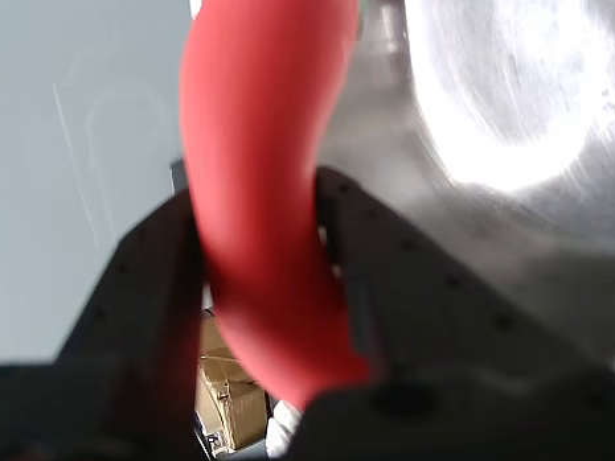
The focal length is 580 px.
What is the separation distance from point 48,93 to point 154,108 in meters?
0.093

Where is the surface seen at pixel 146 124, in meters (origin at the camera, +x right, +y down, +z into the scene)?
(-0.133, -0.087, 0.449)

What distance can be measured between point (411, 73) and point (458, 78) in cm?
2.4

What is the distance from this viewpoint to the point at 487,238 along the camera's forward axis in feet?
0.737

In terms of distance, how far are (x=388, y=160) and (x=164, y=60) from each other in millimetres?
253

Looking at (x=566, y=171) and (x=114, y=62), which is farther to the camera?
(x=114, y=62)

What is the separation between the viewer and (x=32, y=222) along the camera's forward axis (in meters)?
0.437

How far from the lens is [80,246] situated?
476 mm

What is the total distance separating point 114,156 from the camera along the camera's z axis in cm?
44.9

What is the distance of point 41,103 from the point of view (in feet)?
1.274

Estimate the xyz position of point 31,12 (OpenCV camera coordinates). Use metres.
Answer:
(-0.203, -0.158, 0.346)

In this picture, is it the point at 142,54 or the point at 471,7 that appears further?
the point at 142,54

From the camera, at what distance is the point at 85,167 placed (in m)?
0.439

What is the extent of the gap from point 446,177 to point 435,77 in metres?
0.045

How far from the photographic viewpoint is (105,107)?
421 millimetres

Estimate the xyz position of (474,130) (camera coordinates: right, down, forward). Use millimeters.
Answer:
(72, -44, 237)

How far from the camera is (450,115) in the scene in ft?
0.796

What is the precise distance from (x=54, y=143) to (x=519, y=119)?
1.142 feet

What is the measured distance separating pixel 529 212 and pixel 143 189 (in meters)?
0.349

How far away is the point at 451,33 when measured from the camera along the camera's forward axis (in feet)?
0.741

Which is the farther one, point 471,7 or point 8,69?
point 8,69
